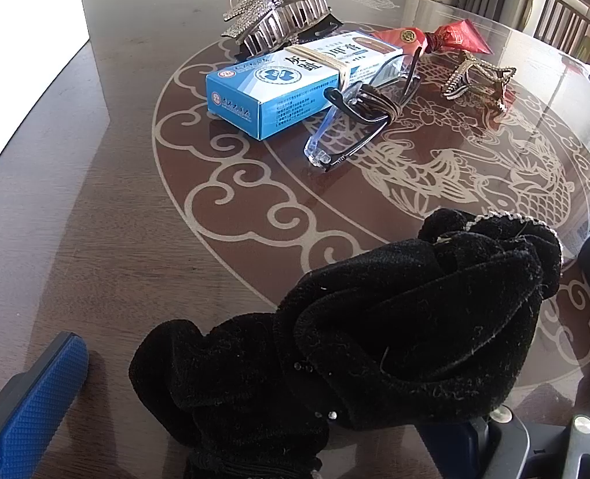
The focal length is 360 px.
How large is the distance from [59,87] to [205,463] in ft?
0.831

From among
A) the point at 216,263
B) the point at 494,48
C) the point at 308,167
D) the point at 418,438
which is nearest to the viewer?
the point at 418,438

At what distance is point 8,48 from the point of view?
0.452 ft

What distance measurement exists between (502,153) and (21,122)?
0.318 metres

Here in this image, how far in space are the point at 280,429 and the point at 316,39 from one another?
24.5cm

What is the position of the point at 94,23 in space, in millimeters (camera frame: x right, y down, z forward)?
(-195, -224, 273)

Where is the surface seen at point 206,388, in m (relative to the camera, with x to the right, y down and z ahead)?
(-0.019, 0.034, 0.074)

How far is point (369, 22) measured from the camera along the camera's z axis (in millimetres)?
318

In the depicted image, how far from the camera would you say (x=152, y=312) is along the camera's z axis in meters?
0.121

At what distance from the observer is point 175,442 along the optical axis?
0.314 feet

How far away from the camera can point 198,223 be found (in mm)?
146

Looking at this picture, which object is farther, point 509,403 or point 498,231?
point 509,403

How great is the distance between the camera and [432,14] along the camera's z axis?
15.41 inches

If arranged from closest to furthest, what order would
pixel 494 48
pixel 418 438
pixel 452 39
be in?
1. pixel 418 438
2. pixel 452 39
3. pixel 494 48

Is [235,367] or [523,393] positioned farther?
[523,393]

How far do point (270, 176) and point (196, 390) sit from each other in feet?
0.370

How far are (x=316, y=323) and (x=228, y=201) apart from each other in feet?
0.313

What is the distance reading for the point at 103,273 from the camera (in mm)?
126

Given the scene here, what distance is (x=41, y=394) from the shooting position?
0.223ft

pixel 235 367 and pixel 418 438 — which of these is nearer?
pixel 235 367

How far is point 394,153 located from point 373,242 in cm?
6.3

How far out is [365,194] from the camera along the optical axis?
0.167 m

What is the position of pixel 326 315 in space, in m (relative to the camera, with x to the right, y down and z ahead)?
(0.007, 0.015, 0.072)
